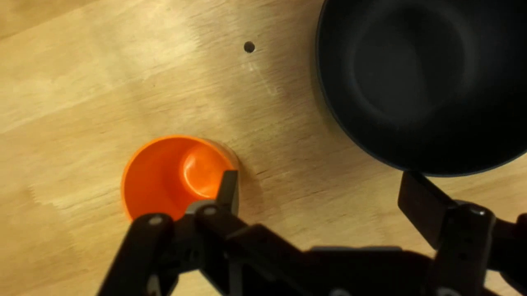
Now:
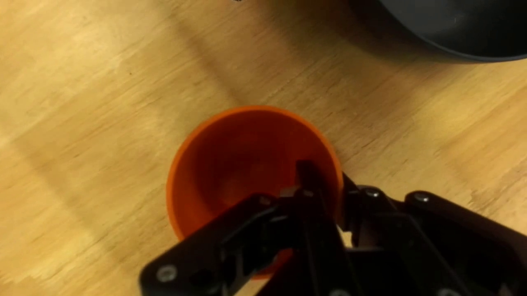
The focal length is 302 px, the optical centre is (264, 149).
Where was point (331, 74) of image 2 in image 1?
[304, 129]
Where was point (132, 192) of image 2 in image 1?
hidden
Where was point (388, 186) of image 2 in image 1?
[323, 229]
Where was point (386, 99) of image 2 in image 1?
[343, 162]
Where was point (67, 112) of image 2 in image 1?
[104, 100]
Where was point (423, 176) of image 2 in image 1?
[354, 232]
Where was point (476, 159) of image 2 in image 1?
[405, 233]
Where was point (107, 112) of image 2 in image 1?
[130, 109]
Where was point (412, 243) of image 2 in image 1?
on the gripper
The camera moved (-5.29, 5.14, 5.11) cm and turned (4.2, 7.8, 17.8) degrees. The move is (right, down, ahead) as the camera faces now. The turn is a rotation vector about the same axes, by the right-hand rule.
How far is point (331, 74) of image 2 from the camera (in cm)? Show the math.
In image 1: (304, 129)
Lens distortion: small
Corrected for the turn = (304, 129) rotated by (-4.2, -7.8, -17.8) degrees = (259, 146)
Shift in x = 259 − 331 = -72 px
Pixels from centre = 259 − 264 = -5 px
Depth = (focal length × move right − pixels from centre × move ahead) / shift = (302 × (-5.29) − (-5) × 5.11) / (-72) = (-1597.58 − (-25.55)) / (-72) = -1572.03 / (-72) = 21.8 cm
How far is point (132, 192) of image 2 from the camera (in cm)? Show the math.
In image 1: hidden, so can't triangulate
Depth ≈ 20.7 cm
